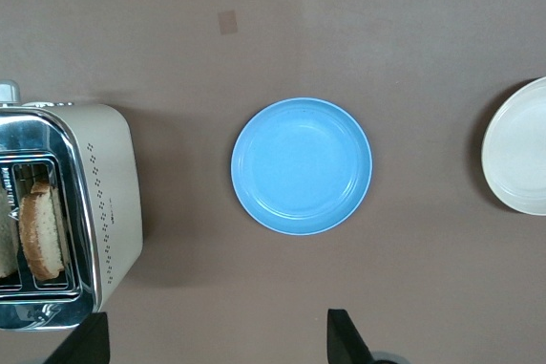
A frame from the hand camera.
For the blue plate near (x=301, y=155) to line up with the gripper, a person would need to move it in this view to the left.
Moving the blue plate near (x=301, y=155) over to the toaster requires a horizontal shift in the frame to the left.
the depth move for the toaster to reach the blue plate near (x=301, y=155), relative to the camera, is farther
